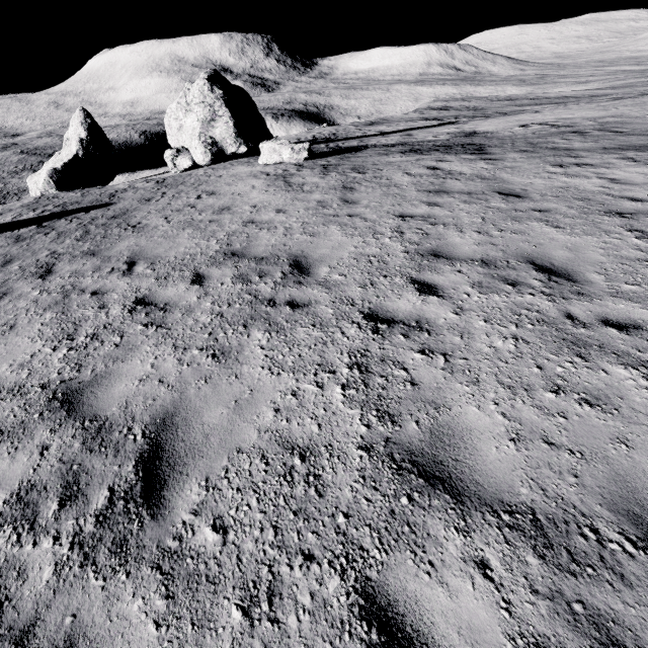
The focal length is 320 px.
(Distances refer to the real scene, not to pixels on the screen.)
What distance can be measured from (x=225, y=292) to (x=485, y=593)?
5.04 metres

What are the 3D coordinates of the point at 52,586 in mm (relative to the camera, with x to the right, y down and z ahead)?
(-1978, 1912, 2357)

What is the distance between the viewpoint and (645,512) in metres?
2.30

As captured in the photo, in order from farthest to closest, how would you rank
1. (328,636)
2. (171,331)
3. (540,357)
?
(171,331)
(540,357)
(328,636)

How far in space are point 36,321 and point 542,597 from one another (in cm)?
742

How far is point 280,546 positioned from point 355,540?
0.56 metres

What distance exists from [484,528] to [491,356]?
188 centimetres

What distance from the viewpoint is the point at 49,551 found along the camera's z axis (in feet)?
8.37

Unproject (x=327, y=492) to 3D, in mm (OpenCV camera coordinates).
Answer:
(29, 1390, 2672)

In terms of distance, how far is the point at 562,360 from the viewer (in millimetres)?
3508

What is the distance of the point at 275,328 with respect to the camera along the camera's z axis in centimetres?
457

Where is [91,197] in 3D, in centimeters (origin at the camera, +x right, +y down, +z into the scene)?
(-1067, -579, 1488)

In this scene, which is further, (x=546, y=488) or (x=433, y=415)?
(x=433, y=415)

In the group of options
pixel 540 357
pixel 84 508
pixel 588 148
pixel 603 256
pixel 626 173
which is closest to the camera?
pixel 84 508

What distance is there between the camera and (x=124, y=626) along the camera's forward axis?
2133 mm

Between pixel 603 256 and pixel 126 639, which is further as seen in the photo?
pixel 603 256

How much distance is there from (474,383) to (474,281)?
2.13 m

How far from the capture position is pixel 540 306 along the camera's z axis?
4305 millimetres

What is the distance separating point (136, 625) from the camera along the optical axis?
213cm

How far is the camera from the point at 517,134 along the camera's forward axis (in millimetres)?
15133

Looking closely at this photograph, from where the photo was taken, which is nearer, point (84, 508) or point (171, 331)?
point (84, 508)

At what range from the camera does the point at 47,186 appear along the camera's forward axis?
24.8m

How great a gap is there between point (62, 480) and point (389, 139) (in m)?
24.8
